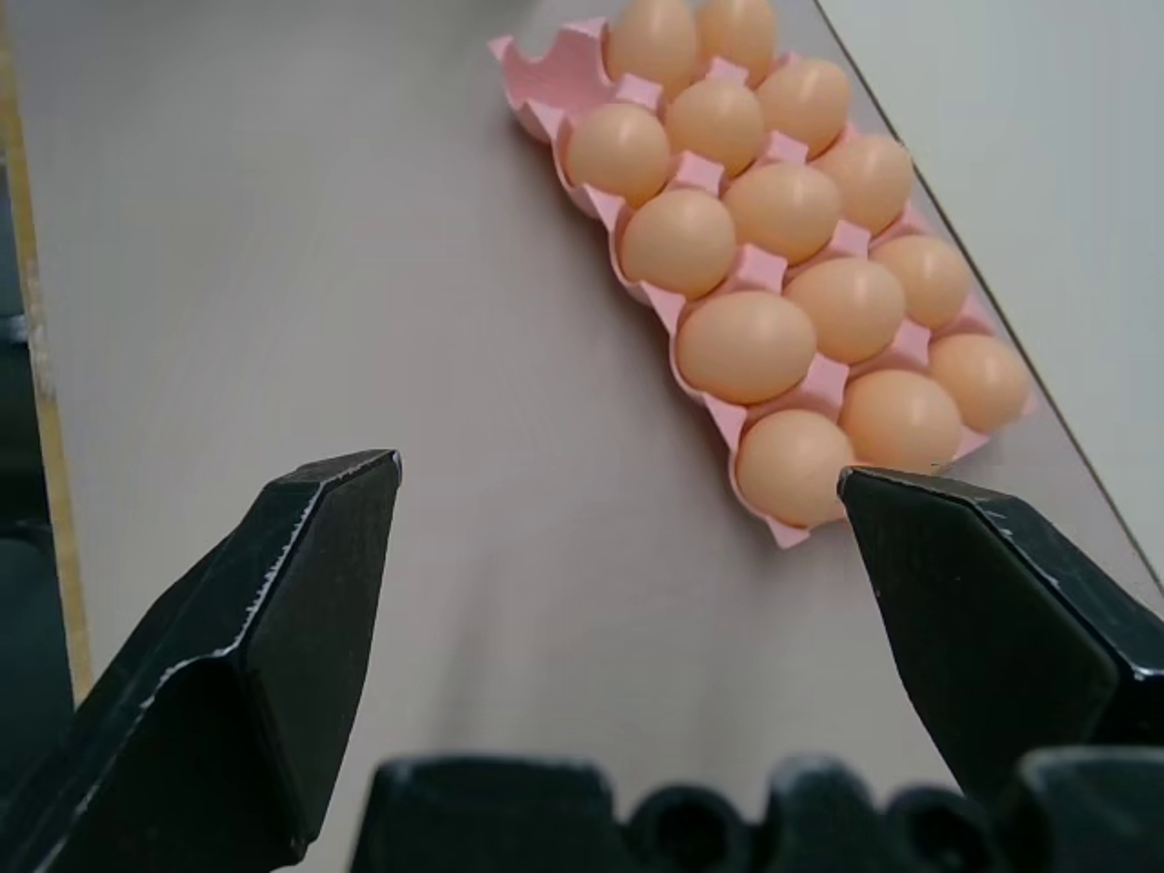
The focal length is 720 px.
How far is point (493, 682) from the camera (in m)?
0.215
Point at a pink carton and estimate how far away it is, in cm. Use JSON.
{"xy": [551, 90], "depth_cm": 30.6}
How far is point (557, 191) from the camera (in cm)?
30.2
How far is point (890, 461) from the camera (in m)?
0.248
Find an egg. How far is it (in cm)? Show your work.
Pixel: (850, 299)
Edge pixels: (824, 262), (881, 349)
Span in pixels = sqrt((881 - 824)^2 + (349 - 262)^2) = 104 px
Physical span ≈ 3.8 cm
Distance = focal length * physical span / span in pixels = 720 * 3.8 / 104 = 26.3 cm
